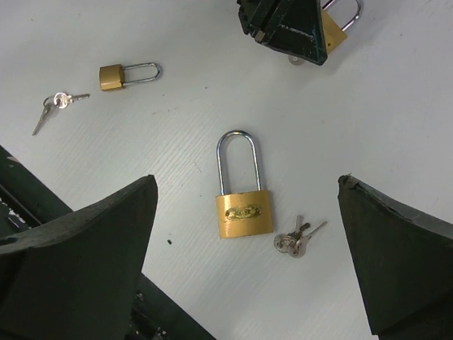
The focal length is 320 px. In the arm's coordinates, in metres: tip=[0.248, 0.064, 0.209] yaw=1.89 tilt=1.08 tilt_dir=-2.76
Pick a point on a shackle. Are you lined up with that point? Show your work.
Shackle: pixel (228, 134)
Going straight down, the gripper lands at: (267, 195)
Gap right in the image: about -0.044 m
Gap up in the image: about 0.068 m
Image right, in the arm's axes = (cos(yaw), sin(yaw)) = (cos(1.89), sin(1.89)) = (-0.314, 0.949)
Image up, in the arm's axes = (-sin(yaw), cos(yaw)) = (-0.949, -0.314)
Move = gap right * image right + gap up * image up = -0.044 * (-0.314, 0.949) + 0.068 * (-0.949, -0.314) = (-0.051, -0.063) m
Goal = tip + move = (0.248, 0.064) + (-0.051, -0.063) = (0.197, 0.001) m
Distance to move = sqrt((-0.051)^2 + (-0.063)^2) = 0.081 m
Lined up (within 0.02 m)? 0.081 >= 0.02, so no
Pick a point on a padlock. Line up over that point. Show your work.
Padlock: pixel (245, 214)
Going straight down, the gripper lands at: (267, 195)
Gap right in the image: about -0.023 m
Gap up in the image: about -0.019 m
Image right, in the arm's axes = (cos(yaw), sin(yaw)) = (cos(1.89), sin(1.89)) = (-0.314, 0.949)
Image up, in the arm's axes = (-sin(yaw), cos(yaw)) = (-0.949, -0.314)
Move = gap right * image right + gap up * image up = -0.023 * (-0.314, 0.949) + (-0.019) * (-0.949, -0.314) = (0.025, -0.016) m
Goal = tip + move = (0.248, 0.064) + (0.025, -0.016) = (0.273, 0.048) m
Distance to move = sqrt(0.025^2 + (-0.016)^2) = 0.030 m
Already lined up (within 0.02 m)? 0.030 >= 0.02, so no
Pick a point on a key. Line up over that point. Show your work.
Key: pixel (64, 99)
Going straight down, the gripper lands at: (267, 195)
Gap right in the image: about -0.251 m
Gap up in the image: about 0.119 m
Image right, in the arm's axes = (cos(yaw), sin(yaw)) = (cos(1.89), sin(1.89)) = (-0.314, 0.949)
Image up, in the arm's axes = (-sin(yaw), cos(yaw)) = (-0.949, -0.314)
Move = gap right * image right + gap up * image up = -0.251 * (-0.314, 0.949) + 0.119 * (-0.949, -0.314) = (-0.034, -0.276) m
Goal = tip + move = (0.248, 0.064) + (-0.034, -0.276) = (0.214, -0.212) m
Distance to move = sqrt((-0.034)^2 + (-0.276)^2) = 0.278 m
Already lined up (within 0.02 m)? 0.278 >= 0.02, so no
